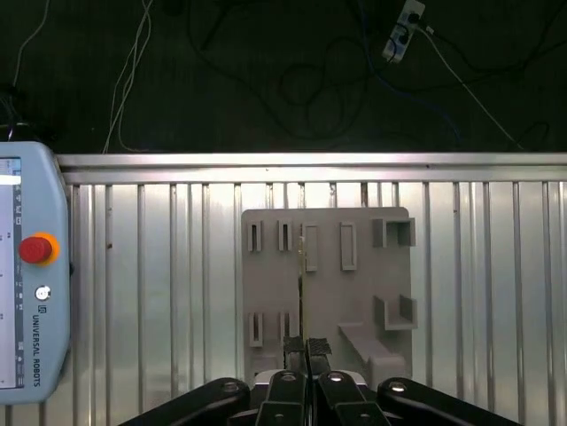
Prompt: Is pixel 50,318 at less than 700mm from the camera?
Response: yep

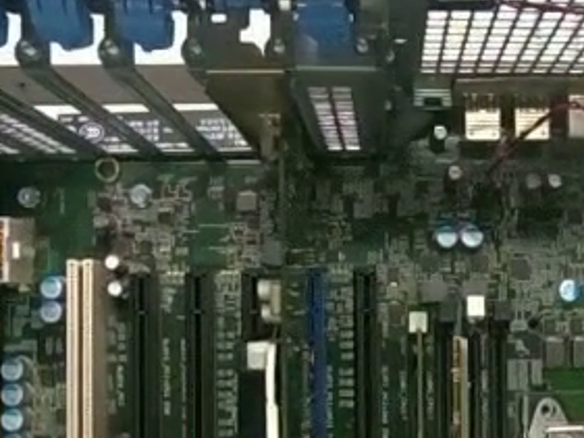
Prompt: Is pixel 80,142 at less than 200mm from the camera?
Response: nope

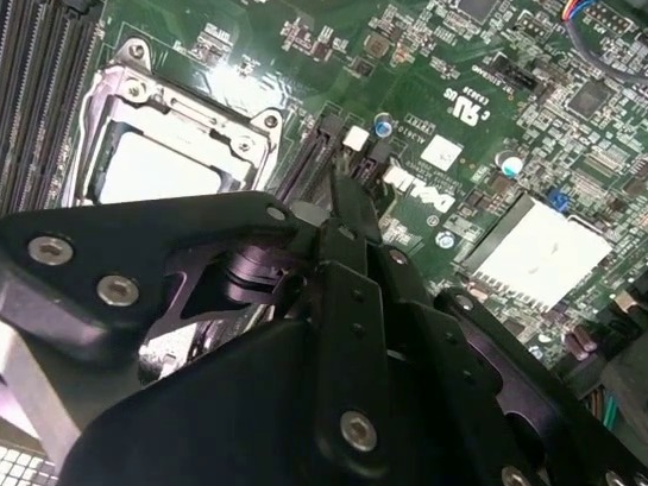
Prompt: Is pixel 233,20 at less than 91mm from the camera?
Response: nope

